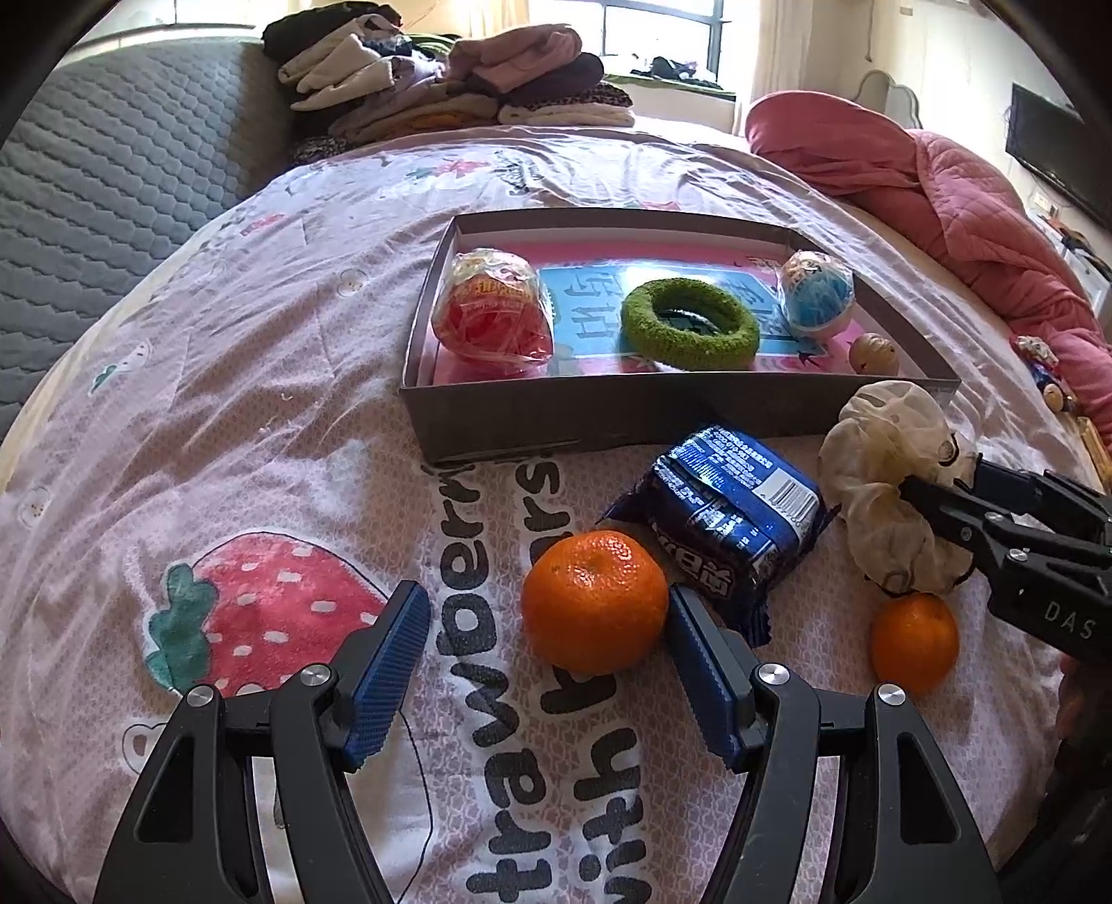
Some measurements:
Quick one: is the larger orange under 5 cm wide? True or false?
true
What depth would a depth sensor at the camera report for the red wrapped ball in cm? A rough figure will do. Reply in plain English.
It's roughly 16 cm from the lens.
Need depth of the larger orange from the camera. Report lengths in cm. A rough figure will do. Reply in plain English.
It's about 10 cm away.
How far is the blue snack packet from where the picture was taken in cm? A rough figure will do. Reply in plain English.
The camera is 11 cm from the blue snack packet.
